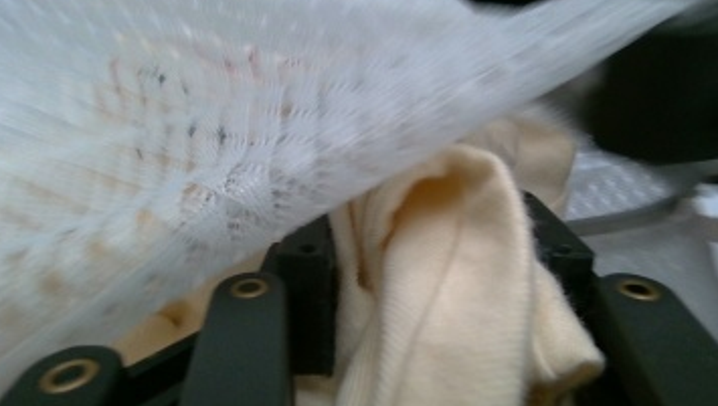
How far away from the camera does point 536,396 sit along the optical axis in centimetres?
6.4

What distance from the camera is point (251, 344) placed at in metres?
0.064

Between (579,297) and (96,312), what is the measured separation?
0.104 m

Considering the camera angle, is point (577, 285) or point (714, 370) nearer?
point (714, 370)

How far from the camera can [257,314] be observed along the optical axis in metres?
0.070

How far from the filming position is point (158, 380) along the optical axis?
6.8cm

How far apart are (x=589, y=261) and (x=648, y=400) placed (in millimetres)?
29

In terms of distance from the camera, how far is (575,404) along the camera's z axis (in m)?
0.066

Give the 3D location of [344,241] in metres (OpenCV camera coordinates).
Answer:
(-0.003, 0.008, 0.091)

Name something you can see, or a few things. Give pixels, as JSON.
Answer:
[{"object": "cream garment", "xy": [447, 303]}, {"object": "mesh bag", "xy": [193, 130]}]

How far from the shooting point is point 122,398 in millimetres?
62

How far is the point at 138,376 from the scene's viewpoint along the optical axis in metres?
0.066

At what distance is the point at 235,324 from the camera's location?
0.221ft

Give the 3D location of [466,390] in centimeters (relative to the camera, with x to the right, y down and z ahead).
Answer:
(1.5, 2.6, 6.1)

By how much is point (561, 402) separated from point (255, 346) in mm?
47
